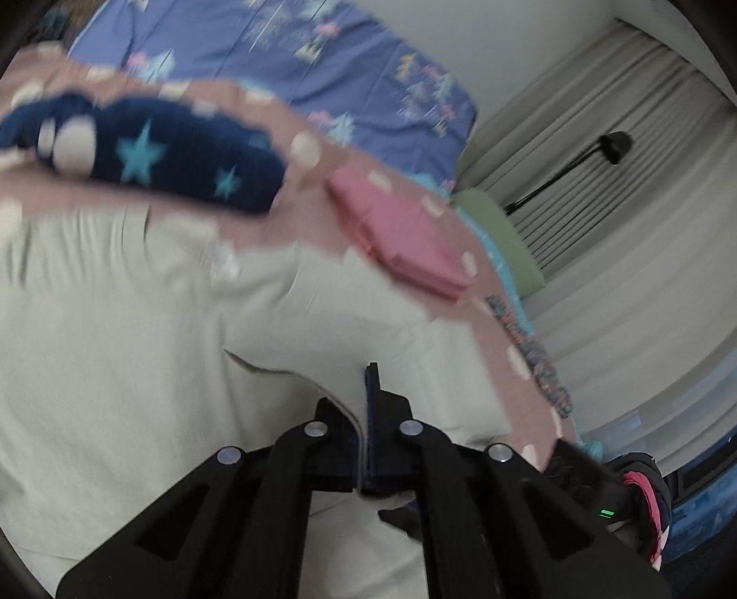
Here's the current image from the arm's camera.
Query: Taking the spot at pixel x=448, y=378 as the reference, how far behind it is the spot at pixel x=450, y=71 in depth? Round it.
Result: About 66 cm
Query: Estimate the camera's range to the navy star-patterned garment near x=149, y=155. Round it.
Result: About 17 cm
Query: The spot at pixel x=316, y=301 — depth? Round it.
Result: About 24 cm
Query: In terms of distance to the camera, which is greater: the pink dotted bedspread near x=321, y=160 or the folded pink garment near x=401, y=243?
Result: The pink dotted bedspread
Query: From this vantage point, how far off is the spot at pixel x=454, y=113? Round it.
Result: About 97 cm
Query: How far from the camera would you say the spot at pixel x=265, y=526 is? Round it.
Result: About 4 cm
